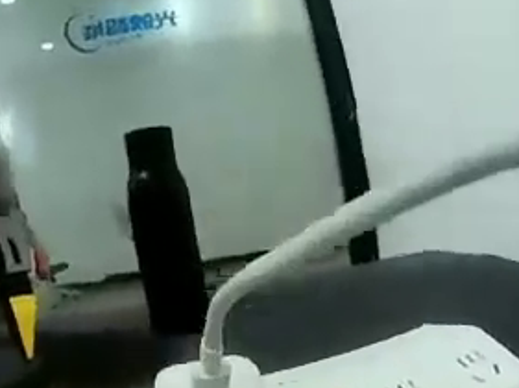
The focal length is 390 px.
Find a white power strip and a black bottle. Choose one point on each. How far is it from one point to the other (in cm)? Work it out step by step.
White power strip: at (440, 383), depth: about 15.0 cm
Black bottle: at (156, 187), depth: about 37.6 cm
Offset in the image plane: about 19.6 cm
Depth offset = 37.6 - 15.0 = 22.6 cm
Distance = sqrt(offset in the image plane^2 + depth offset^2) = sqrt(19.6^2 + 22.6^2) = 29.9 cm
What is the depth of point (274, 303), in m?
0.441
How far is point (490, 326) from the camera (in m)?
0.245
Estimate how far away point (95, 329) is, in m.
0.435
